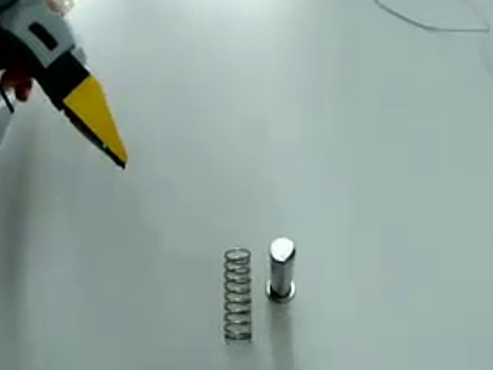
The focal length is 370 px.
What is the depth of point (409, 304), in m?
0.219
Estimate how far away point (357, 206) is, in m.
0.246
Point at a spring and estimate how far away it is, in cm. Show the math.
Position in the image: (235, 260)
Endpoints: (237, 248), (237, 341)
Apparent size = 341 - 248 = 93 px
Actual size ~ 5.7 cm
Distance from the camera = focal length * actual size / apparent size = 370 * 5.7 / 93 = 22.7 cm
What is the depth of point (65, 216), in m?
0.227
